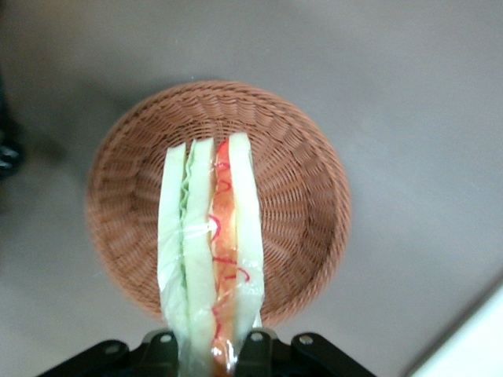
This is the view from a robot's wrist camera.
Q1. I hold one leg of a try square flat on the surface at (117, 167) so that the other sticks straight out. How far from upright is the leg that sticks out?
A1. 57 deg

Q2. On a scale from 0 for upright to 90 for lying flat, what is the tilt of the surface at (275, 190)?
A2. 82 deg

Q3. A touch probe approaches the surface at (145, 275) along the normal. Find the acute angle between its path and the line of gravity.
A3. 53 deg

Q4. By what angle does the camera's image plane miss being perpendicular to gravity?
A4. 13 deg

